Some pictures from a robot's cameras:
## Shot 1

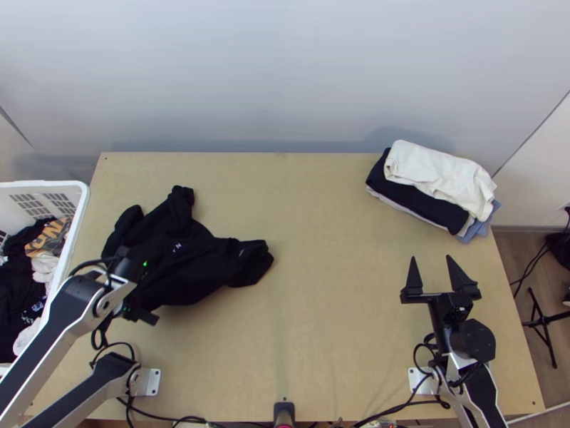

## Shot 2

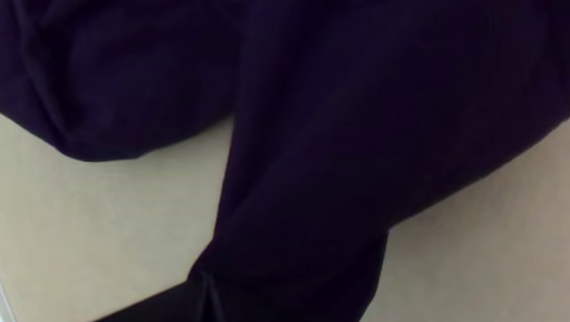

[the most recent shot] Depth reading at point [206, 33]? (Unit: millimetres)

169

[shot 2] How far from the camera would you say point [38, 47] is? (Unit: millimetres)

159

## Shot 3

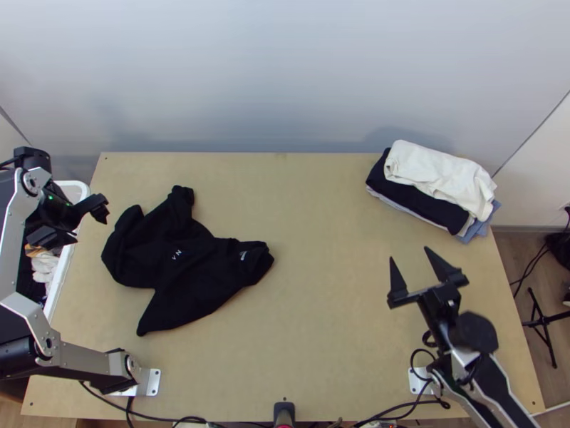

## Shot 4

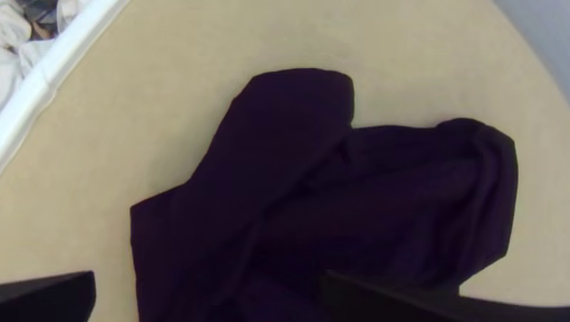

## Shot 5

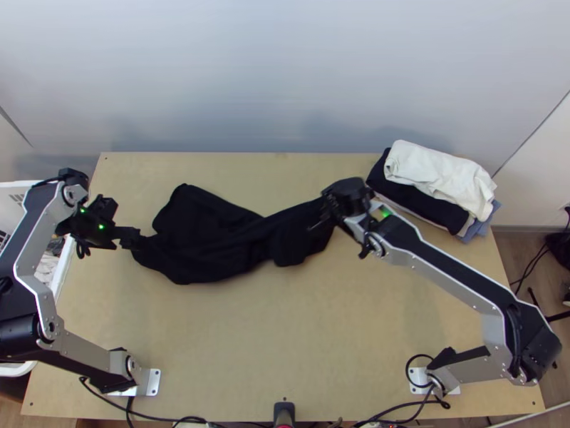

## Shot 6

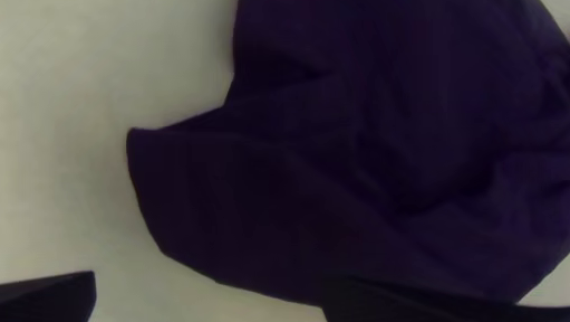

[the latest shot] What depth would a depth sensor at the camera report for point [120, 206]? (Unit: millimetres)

169

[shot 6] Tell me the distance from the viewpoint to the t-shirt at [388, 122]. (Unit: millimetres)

201

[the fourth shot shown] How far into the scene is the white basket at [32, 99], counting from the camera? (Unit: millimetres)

224

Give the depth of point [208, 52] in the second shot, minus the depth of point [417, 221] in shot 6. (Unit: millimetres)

-35

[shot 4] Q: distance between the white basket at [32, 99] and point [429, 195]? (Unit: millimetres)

279

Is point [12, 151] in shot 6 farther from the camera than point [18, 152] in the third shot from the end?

Nope.

